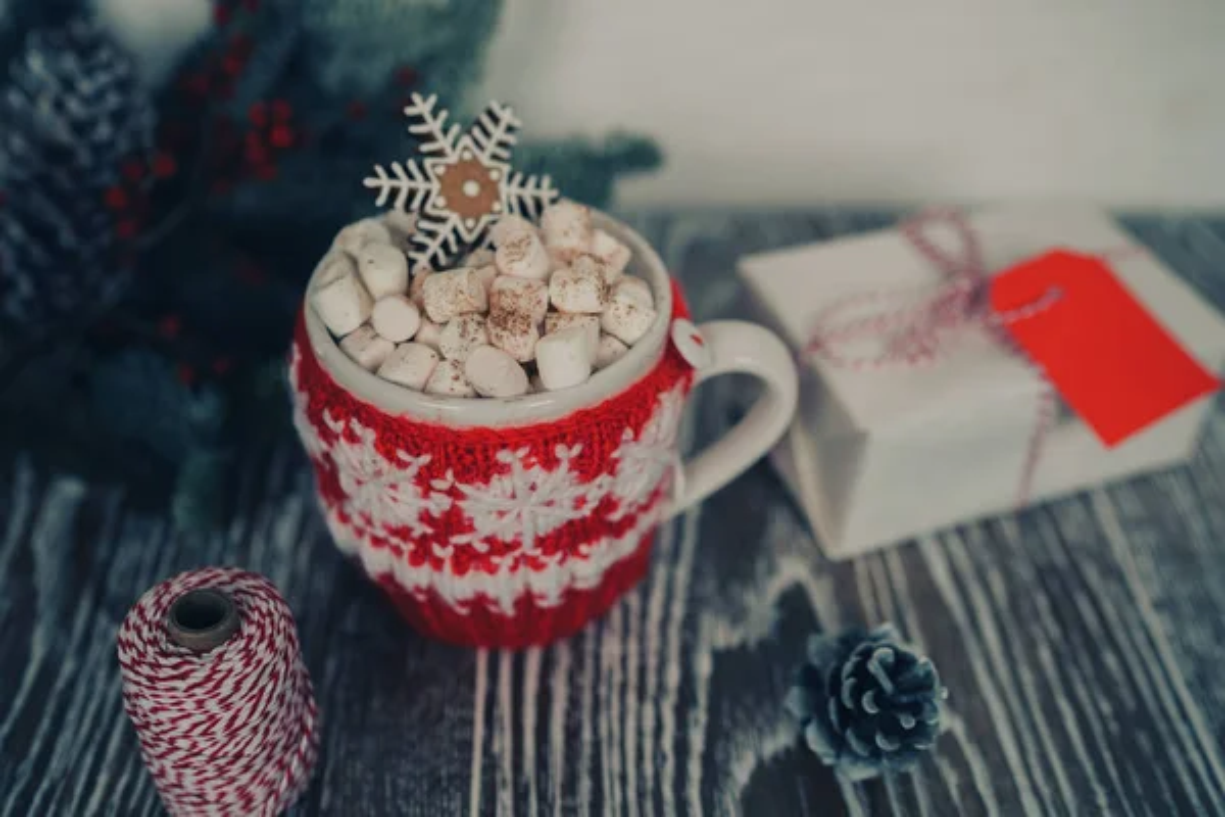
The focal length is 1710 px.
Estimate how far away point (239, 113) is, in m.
0.485
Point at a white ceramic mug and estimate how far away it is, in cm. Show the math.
Position in the image: (527, 470)
Endpoints: (331, 523), (793, 397)
Size in pixels = √((793 - 331)² + (523 - 397)²) = 479 px
Physical size ≈ 11.5 cm
Distance = focal length · physical size / size in pixels = 1710 · 11.5 / 479 = 41.1 cm
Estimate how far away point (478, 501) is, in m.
0.398
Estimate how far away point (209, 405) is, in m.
0.470
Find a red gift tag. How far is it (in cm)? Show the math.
Position in the image: (1097, 344)
Endpoints: (1011, 268), (1174, 409)
Size in pixels = √((1174 - 1011)² + (409 - 268)²) = 216 px
Physical size ≈ 6.1 cm
Distance = focal length · physical size / size in pixels = 1710 · 6.1 / 216 = 48.3 cm
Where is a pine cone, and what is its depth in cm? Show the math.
Position in the image: (866, 703)
Endpoints: (809, 652), (925, 750)
Size in pixels = √((925 - 809)² + (750 - 652)²) = 152 px
Physical size ≈ 3.8 cm
Distance = focal length · physical size / size in pixels = 1710 · 3.8 / 152 = 42.8 cm
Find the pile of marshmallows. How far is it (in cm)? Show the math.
Position in the image: (486, 307)
Endpoints: (315, 307), (654, 303)
Size in pixels = √((654 - 315)² + (307 - 303)²) = 339 px
Physical size ≈ 8.1 cm
Distance = focal length · physical size / size in pixels = 1710 · 8.1 / 339 = 40.9 cm
